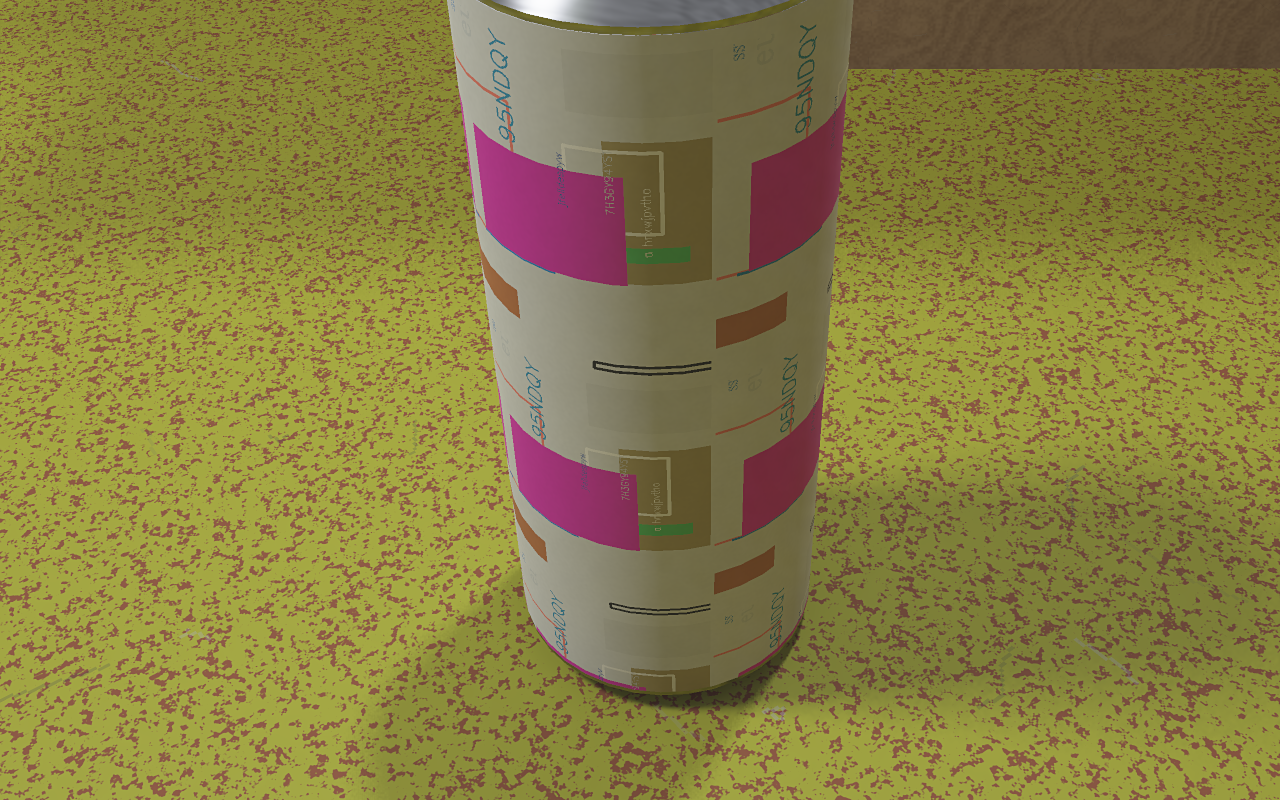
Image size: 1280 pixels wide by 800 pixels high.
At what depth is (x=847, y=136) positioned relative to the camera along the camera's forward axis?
0.385 metres

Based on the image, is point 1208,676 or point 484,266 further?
point 1208,676

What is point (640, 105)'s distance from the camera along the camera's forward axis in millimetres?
167

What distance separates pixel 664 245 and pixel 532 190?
18 mm

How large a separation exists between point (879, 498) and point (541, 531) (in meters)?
0.083

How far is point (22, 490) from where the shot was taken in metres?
0.293

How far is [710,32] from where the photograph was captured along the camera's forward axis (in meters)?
0.162

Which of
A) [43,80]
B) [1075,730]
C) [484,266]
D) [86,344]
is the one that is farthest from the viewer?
[43,80]

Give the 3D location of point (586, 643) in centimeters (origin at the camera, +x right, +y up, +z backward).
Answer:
(-0.9, -4.2, -24.2)

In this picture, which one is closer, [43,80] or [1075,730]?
[1075,730]

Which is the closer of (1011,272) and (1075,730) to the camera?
(1075,730)

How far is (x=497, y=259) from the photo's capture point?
198mm

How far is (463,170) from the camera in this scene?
0.378 metres

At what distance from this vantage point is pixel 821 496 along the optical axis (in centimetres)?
28.5

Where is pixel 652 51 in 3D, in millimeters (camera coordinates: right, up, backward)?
(1, 40, -163)

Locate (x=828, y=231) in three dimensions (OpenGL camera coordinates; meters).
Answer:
(0.026, 0.024, -0.198)

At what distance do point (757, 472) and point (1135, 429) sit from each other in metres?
0.119

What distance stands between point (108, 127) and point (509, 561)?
208 millimetres

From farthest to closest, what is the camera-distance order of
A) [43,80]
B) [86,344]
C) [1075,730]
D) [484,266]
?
[43,80]
[86,344]
[1075,730]
[484,266]

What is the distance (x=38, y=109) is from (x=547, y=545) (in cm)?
26.2

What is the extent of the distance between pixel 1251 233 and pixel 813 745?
188 millimetres

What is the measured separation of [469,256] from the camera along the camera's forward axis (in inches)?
13.76

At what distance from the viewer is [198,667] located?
258 mm
